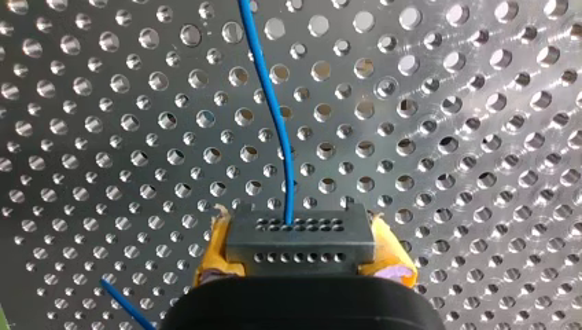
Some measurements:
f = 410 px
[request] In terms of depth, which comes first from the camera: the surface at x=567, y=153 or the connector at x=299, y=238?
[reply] It's the connector at x=299, y=238.
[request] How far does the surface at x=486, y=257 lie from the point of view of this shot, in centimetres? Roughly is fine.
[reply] I'd estimate 23 centimetres.
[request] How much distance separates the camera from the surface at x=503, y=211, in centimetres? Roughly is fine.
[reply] Roughly 22 centimetres from the viewpoint.
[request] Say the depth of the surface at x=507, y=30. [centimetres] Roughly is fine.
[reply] The camera is 18 centimetres from the surface at x=507, y=30.
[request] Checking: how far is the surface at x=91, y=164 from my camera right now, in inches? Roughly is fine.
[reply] Estimated at 9 inches.
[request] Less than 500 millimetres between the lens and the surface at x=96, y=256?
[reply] Yes.
